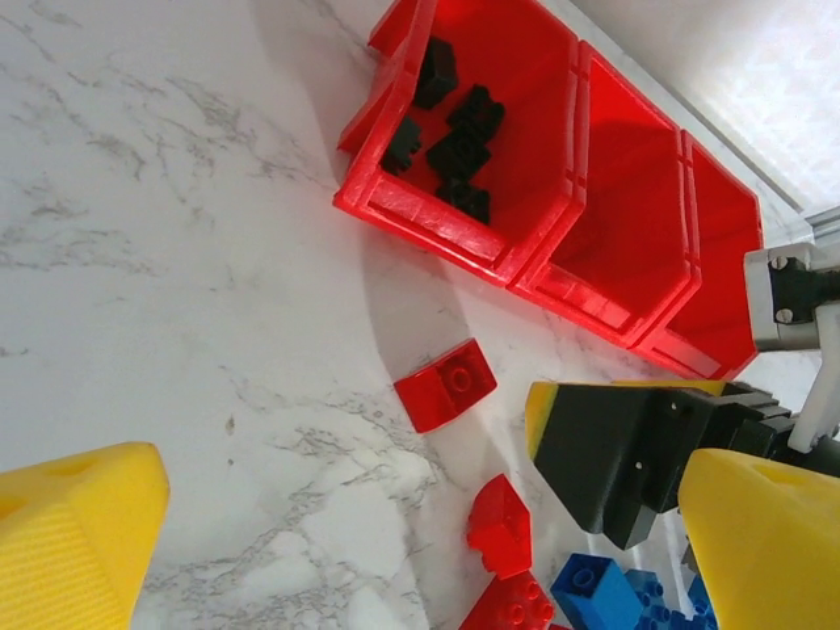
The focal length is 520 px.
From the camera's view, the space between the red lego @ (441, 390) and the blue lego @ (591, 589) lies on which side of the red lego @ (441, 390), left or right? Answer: right
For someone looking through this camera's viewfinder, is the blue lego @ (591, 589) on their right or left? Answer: right
